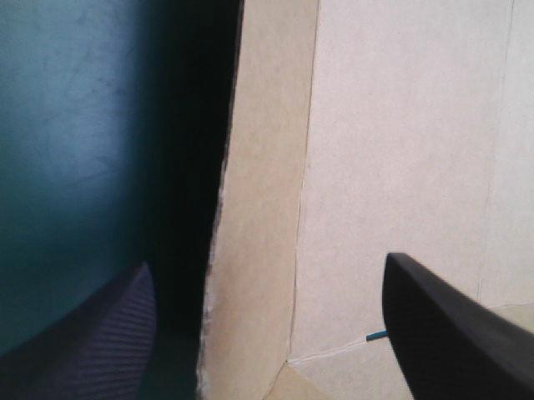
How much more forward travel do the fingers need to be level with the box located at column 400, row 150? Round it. 16 cm
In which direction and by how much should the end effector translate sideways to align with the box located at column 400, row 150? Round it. right: 9 cm
